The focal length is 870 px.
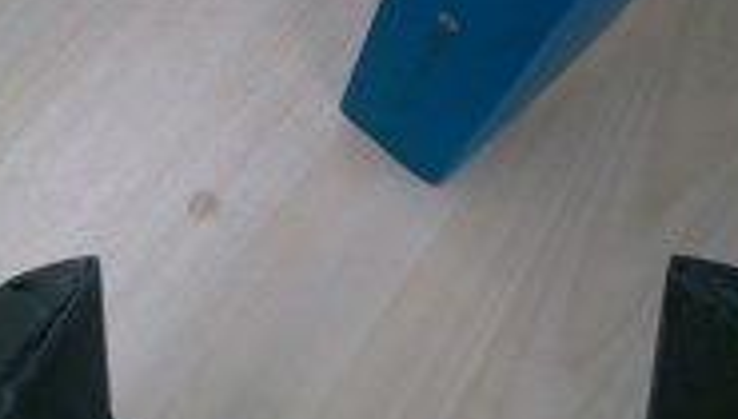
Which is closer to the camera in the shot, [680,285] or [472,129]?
[680,285]

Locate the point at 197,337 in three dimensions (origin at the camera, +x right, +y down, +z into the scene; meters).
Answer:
(-0.034, 0.025, 0.166)

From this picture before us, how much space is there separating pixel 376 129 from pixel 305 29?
0.101 ft

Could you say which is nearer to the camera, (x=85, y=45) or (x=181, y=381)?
(x=181, y=381)

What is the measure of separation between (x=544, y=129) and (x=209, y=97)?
77mm

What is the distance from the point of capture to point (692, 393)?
8.1 cm

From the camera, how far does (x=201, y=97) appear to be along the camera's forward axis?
18.6cm

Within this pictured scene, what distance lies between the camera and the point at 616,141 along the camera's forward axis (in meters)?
0.208

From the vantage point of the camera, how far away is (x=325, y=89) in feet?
0.636

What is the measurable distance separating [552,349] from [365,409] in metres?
0.043

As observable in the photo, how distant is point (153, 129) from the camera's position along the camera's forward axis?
0.180 metres

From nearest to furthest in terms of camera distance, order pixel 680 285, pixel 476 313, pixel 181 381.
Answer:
pixel 680 285 → pixel 181 381 → pixel 476 313

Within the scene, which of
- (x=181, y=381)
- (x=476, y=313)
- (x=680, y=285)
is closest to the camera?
(x=680, y=285)

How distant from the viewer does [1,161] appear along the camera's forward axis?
0.170 meters

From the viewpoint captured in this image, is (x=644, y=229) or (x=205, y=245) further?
(x=644, y=229)

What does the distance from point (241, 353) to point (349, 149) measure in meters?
0.051

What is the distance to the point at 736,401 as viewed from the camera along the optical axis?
0.075m

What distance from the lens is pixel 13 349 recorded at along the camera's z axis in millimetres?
79

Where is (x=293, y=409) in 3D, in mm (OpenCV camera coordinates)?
(-15, 39, 166)

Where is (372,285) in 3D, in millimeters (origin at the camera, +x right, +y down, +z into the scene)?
(0, 16, 179)

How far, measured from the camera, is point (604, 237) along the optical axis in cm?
19.7

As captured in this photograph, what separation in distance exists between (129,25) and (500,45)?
0.280 feet
